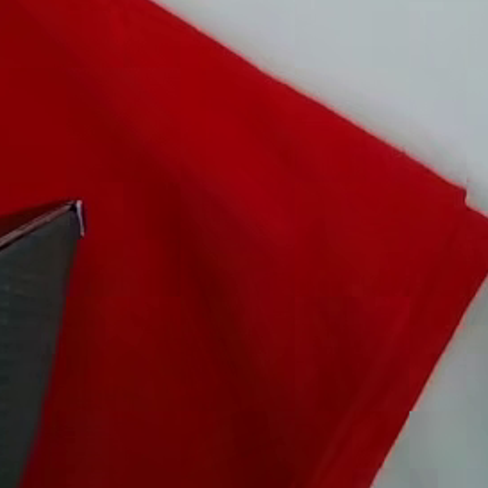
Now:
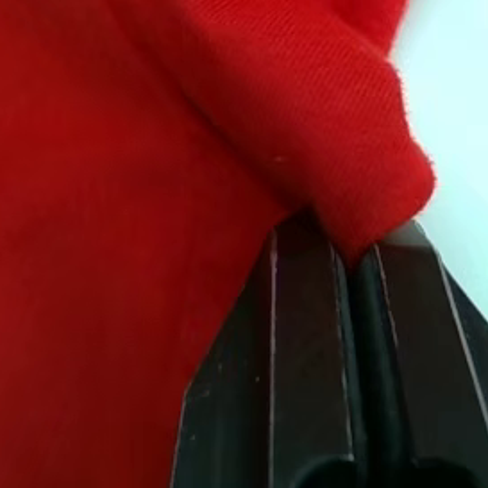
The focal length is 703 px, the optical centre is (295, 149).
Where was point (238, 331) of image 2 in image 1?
on the gripper
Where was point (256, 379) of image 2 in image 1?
on the gripper
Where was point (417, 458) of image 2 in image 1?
on the gripper
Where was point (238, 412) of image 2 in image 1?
on the gripper
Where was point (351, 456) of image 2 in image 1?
on the gripper
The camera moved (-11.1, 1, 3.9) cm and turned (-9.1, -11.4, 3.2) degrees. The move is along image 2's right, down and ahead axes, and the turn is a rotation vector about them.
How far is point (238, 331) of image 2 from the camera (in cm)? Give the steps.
In image 1: it moves with the camera, so can't triangulate
Depth ≈ 6.8 cm
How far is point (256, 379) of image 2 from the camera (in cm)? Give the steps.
In image 1: it moves with the camera, so can't triangulate
Depth ≈ 6.2 cm
